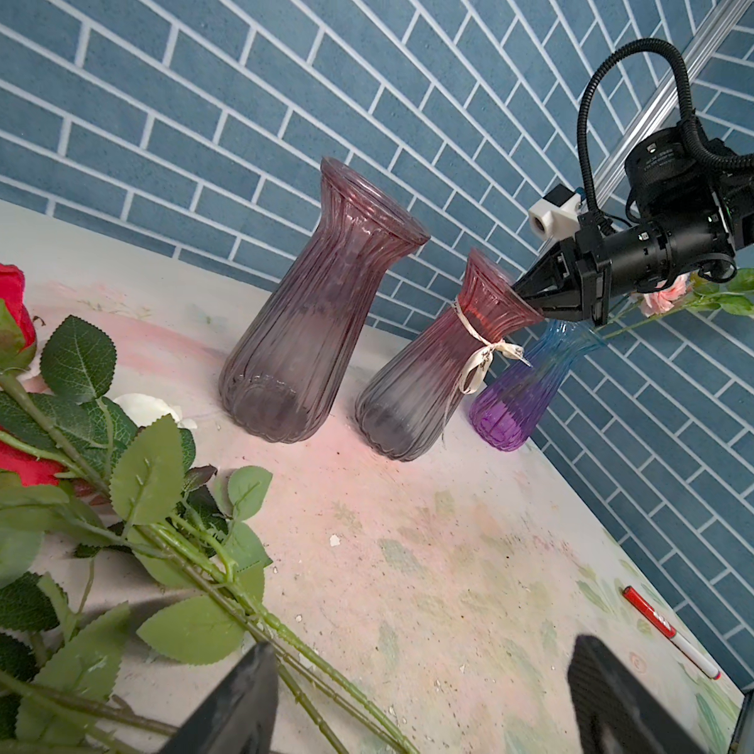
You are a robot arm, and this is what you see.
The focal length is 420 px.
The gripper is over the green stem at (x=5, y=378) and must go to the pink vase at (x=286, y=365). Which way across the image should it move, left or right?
Right
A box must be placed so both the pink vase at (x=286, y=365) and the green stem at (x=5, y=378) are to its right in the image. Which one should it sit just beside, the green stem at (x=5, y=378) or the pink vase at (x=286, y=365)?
The green stem
